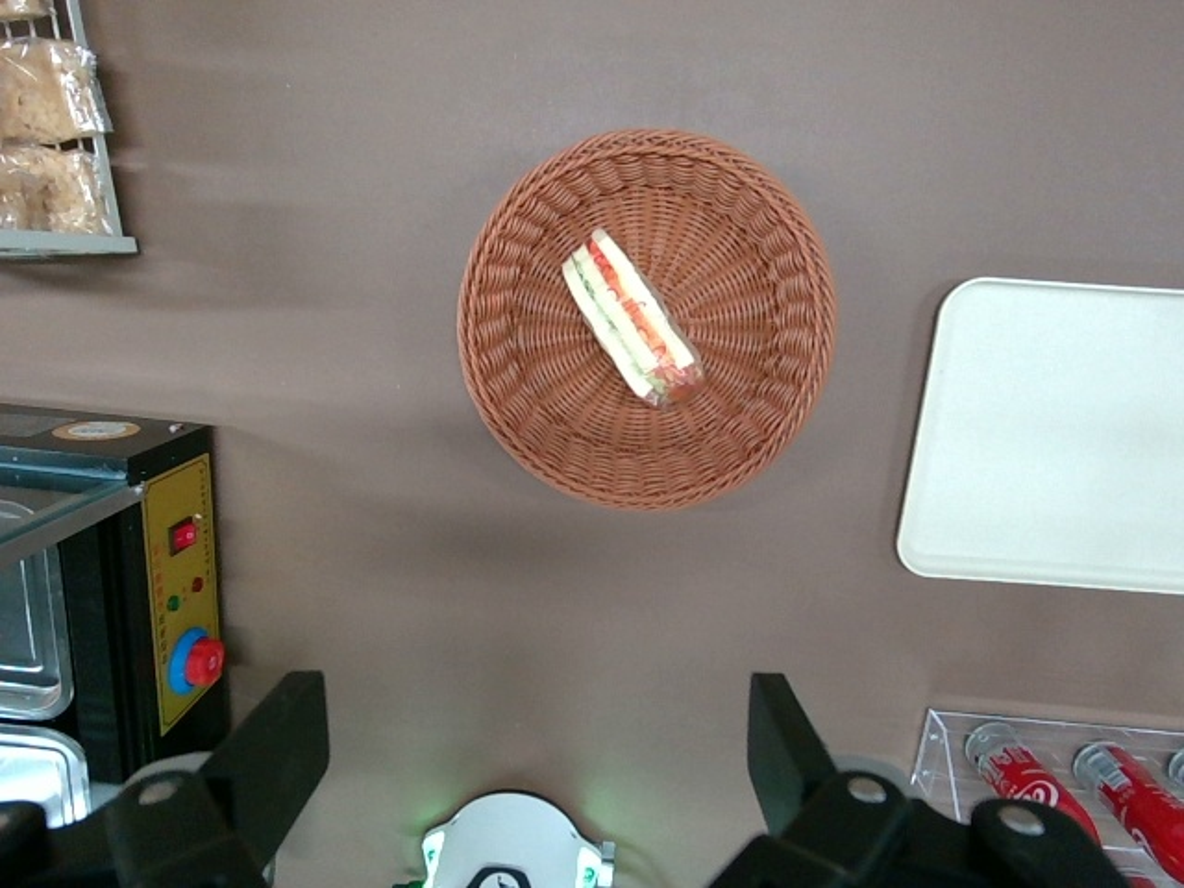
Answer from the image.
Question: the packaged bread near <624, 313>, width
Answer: 5.4 cm

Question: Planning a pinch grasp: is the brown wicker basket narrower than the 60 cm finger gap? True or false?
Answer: True

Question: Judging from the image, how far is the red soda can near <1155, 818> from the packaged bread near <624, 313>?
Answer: 61.2 cm

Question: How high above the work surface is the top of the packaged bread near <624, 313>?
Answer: 11.1 cm

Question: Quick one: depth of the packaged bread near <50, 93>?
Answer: 55.4 cm

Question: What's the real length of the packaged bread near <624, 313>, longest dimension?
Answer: 15.2 cm

